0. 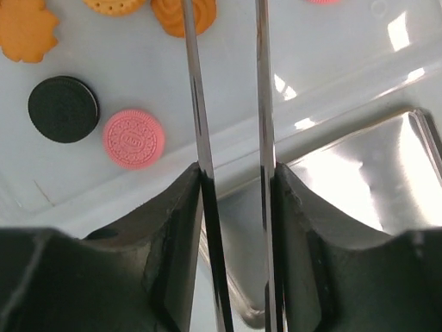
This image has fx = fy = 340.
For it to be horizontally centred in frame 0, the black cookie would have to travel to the right.
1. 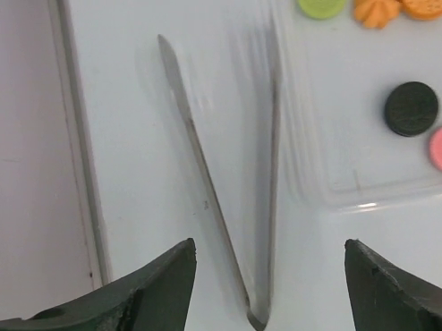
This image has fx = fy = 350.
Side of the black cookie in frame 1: right.
